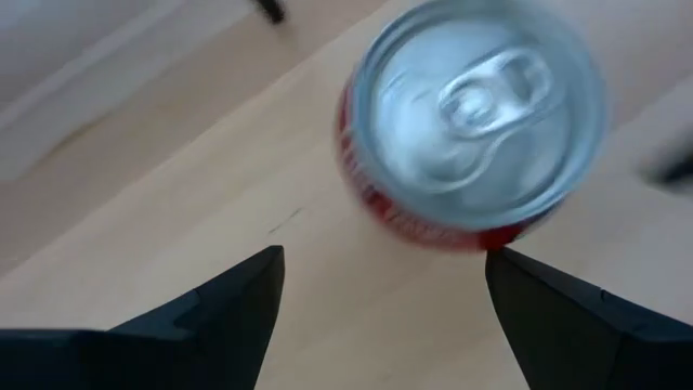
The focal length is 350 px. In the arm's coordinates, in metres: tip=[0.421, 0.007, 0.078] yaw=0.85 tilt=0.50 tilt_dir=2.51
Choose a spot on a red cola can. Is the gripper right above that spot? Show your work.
Red cola can: at (472, 120)
Going straight down, the gripper lands at: (375, 256)
Offset right in the picture ~ 0.025 m
Offset up in the picture ~ 0.039 m
Picture right, in the arm's axes = (cos(yaw), sin(yaw)) = (cos(0.85), sin(0.85)) = (0.660, 0.751)
Picture up, in the arm's axes = (-sin(yaw), cos(yaw)) = (-0.751, 0.660)
Move = offset right * picture right + offset up * picture up = 0.025 * (0.660, 0.751) + 0.039 * (-0.751, 0.660) = (-0.013, 0.045) m
Target = tip + move = (0.421, 0.007) + (-0.013, 0.045) = (0.408, 0.052) m
Distance to move = sqrt((-0.013)**2 + 0.045**2) = 0.047 m
Lined up (within 0.02 m)? 0.047 >= 0.02, so no
